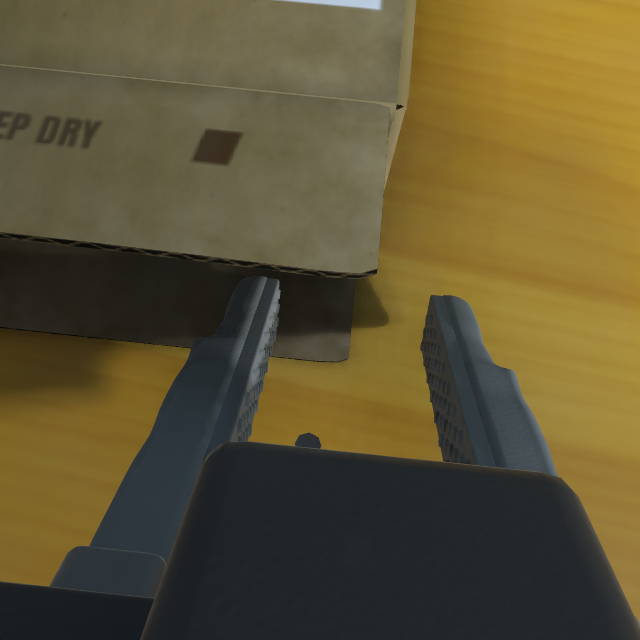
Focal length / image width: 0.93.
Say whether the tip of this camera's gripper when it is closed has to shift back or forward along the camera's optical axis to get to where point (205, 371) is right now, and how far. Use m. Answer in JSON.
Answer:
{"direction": "back", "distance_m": 0.050}

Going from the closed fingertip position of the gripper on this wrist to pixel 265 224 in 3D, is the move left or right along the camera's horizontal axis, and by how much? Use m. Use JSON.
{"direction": "left", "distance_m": 0.018}

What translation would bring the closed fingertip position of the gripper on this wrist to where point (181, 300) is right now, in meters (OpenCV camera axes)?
(-0.052, -0.004, 0.019)

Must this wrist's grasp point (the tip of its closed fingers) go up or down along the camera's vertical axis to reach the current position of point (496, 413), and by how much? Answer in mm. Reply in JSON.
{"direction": "down", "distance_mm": 19}

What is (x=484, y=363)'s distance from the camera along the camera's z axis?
5.12 inches

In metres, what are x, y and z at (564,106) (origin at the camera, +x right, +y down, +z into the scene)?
(0.084, -0.074, 0.207)

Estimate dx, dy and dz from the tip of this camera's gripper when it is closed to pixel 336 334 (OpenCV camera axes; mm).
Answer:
(-4, 6, 16)

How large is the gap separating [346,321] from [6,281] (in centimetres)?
10.7

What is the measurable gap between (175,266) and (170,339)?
23mm

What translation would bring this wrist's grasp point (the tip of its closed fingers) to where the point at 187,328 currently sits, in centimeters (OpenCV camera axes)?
(-5.0, 0.4, 1.7)

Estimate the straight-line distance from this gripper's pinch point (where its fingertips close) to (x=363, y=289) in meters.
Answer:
0.024

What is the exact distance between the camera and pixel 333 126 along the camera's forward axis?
0.113 metres

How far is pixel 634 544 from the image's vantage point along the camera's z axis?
17.3 cm

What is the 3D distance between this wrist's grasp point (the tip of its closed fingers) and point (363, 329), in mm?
20

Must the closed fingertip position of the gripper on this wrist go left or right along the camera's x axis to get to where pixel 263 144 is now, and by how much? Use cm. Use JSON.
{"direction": "left", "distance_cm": 1.9}

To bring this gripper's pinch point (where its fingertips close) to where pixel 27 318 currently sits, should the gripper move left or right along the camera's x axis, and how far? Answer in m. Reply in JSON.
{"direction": "left", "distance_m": 0.099}

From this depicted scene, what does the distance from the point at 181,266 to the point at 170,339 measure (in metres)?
0.024

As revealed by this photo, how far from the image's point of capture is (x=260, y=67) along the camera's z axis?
0.117 m

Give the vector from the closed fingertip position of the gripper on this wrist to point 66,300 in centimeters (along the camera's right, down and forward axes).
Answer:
(-8.7, -0.4, 1.8)

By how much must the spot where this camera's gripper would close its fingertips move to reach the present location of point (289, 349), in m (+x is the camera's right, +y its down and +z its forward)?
(-0.018, 0.011, 0.015)
